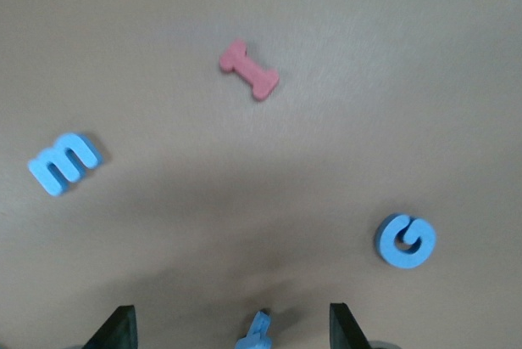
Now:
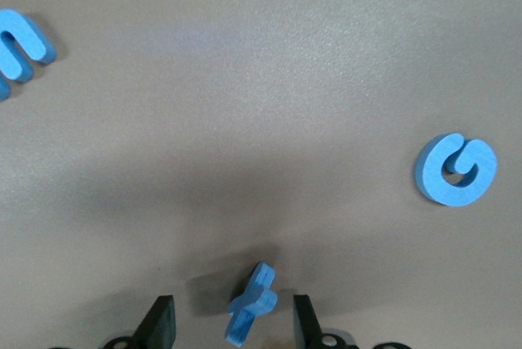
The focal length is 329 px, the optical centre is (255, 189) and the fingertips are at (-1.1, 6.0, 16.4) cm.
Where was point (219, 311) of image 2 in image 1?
out of view
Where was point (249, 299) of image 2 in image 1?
[251, 341]
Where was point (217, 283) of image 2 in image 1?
[226, 327]
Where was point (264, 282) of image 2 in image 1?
[262, 328]
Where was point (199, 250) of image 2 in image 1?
[211, 302]
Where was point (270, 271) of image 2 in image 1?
[266, 319]
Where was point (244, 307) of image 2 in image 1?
[246, 348]
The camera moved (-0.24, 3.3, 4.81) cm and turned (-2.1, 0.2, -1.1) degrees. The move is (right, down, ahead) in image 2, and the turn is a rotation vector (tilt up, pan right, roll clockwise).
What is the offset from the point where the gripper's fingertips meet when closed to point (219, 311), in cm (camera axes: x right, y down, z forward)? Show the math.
Same point in image 1: out of view, so can't triangulate
Estimated depth ≈ 16.4 cm
Right of the camera = (x − centre x) × depth / focal length = (219 − 255) × 16.4 / 329 = -1.8 cm
Down from the camera = (y − centre y) × depth / focal length = (311 − 189) × 16.4 / 329 = 6.1 cm
From the fingertips = (right, down, depth) − fingertips = (-1.8, 6.1, 16.4) − (-1.1, 6.0, 16.4) = (-0.7, 0.1, 0.0) cm
Between the fingers? yes
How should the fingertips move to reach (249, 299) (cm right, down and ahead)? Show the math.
Same point in image 1: (251, 341)
Lens distortion: small
With the camera's turn undone = (251, 341) rotated by (2.1, -0.2, 1.1) degrees = (247, 327)
Parallax in y = 327 − 299 = 28 px
Pixels from centre = 327 − 189 = 138 px
Depth = (focal length × move down − pixels from centre × move ahead) / parallax = (329 × 3.3 − 138 × 4.81) / 28 = (1085.7 − 663.78) / 28 = 421.92 / 28 = 15.1 cm
Right of the camera = (x − centre x) × depth / focal length = (249 − 255) × 15.1 / 329 = -0.3 cm
Down from the camera = (y − centre y) × depth / focal length = (299 − 189) × 15.1 / 329 = 5.0 cm
From the fingertips = (right, down, depth) − fingertips = (-0.3, 5.0, 15.1) − (-1.1, 6.0, 16.4) = (0.8, -1.0, -1.3) cm
Between the fingers? maybe
